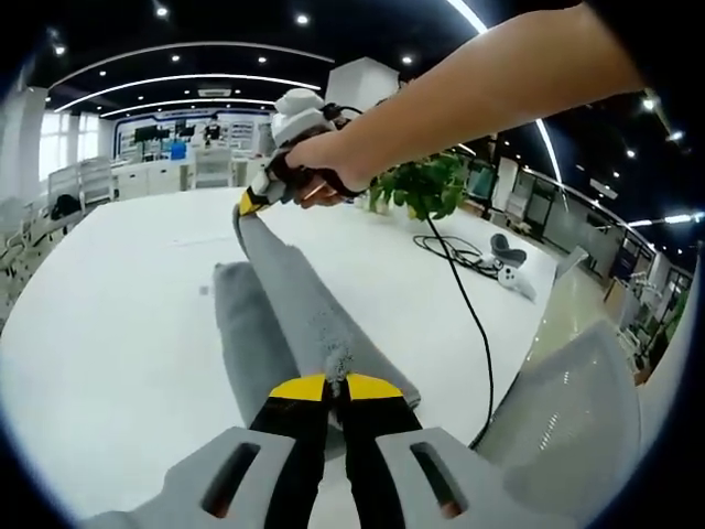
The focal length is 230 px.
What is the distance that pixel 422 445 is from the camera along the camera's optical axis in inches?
2.10

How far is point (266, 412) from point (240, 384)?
0.17 meters

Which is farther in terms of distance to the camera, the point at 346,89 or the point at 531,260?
the point at 346,89

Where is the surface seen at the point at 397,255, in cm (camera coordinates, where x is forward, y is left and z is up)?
(58.8, -12.9, 3.2)

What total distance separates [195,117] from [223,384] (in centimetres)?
710.9

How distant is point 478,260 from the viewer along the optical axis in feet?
2.05

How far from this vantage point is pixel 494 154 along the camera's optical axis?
1.60 metres

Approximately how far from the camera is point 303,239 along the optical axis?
0.56 metres

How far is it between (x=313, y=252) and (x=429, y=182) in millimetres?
461

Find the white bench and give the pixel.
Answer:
(110, 331)

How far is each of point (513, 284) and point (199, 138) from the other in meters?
3.70

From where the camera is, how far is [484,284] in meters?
0.54

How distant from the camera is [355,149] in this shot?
214 millimetres

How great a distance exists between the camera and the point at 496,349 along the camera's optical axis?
321mm

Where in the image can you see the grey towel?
[289, 320]

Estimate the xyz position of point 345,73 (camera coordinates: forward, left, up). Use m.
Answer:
(2.818, 0.024, 3.154)

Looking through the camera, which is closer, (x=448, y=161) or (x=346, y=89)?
(x=448, y=161)

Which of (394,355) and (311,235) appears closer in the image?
(394,355)

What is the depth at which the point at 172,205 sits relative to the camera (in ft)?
2.14
